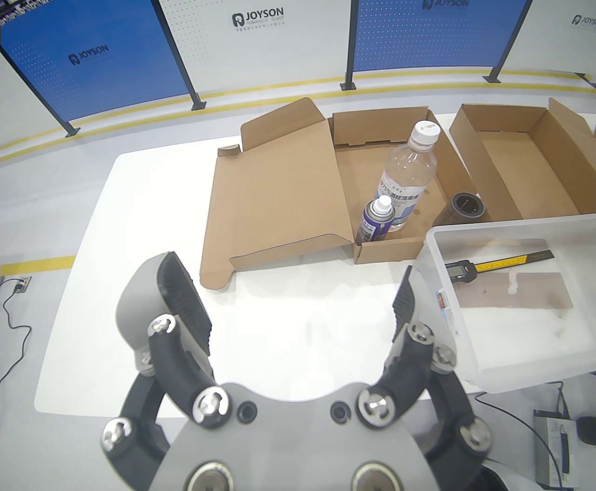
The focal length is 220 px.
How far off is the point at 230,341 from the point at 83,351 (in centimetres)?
26.4

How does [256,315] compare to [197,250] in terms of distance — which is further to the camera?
[197,250]

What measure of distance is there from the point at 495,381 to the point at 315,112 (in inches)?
20.65

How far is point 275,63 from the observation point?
195.8 centimetres

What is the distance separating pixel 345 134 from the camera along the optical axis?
488 mm

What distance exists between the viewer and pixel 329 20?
1.683 meters

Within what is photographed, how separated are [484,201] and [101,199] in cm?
83.9

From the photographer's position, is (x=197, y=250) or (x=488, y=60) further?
(x=488, y=60)

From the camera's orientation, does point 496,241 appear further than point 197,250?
No

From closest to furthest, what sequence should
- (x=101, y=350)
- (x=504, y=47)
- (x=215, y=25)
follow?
(x=101, y=350)
(x=215, y=25)
(x=504, y=47)

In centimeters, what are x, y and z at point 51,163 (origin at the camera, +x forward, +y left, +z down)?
(202.3, 240.1, -91.7)

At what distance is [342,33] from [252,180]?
86.96 inches

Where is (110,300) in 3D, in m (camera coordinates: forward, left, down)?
(0.395, 0.338, 0.083)

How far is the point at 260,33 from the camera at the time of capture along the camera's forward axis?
1.740m

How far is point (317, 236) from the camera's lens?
30.4 centimetres

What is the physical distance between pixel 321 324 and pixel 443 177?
375mm

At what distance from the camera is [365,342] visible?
32.8cm

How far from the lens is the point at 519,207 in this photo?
404 mm

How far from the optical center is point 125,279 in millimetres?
412

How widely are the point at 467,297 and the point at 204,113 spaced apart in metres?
2.559

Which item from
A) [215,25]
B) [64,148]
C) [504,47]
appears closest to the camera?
[215,25]

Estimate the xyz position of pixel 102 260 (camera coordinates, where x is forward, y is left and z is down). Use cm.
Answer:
(43.7, 39.1, 0.9)

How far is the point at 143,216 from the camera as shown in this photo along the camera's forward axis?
476mm
